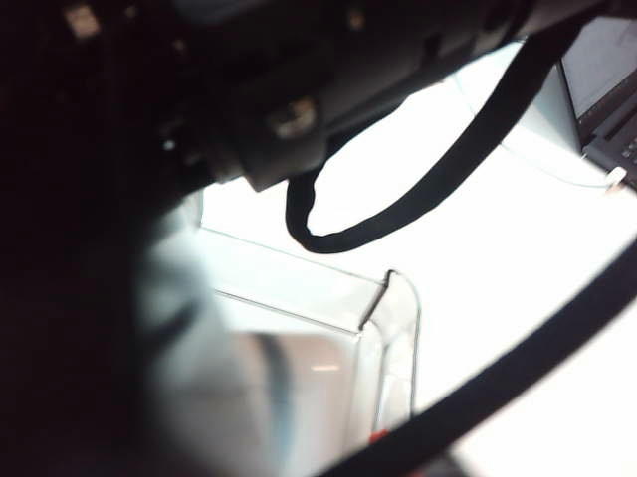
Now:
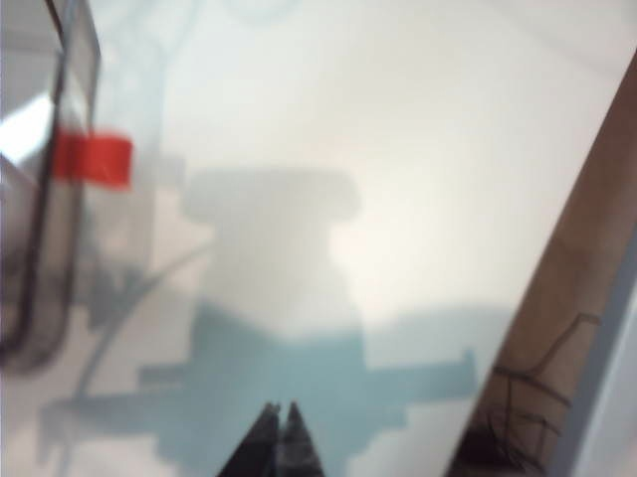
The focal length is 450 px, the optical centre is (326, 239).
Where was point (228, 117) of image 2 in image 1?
[438, 376]
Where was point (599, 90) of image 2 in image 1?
out of view
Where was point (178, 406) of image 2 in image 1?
out of view
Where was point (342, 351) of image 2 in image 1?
out of view
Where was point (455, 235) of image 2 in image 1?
out of view
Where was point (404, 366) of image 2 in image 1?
out of view
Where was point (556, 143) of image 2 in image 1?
out of view
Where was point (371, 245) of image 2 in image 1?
out of view
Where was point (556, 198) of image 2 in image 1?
out of view
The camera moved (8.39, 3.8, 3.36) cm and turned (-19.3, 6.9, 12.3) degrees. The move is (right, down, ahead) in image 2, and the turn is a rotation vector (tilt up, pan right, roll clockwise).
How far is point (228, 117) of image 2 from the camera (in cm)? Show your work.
Match in image 1: (438, 376)
Lens distortion: small
With the camera's turn undone = (438, 376) rotated by (19.3, -6.9, -12.3) degrees = (388, 200)
Shift in x = 388 - 228 = 160 px
Pixels from centre = 388 - 326 = 62 px
Depth = (focal length · move right - pixels from centre · move ahead) / shift = (450 · 8.39 - 62 · 3.36) / 160 = (3775.5 - 208.32) / 160 = 3567.18 / 160 = 22.3 cm
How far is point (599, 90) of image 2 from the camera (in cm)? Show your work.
Match in image 1: out of view, so can't triangulate
Depth ≈ 27.4 cm
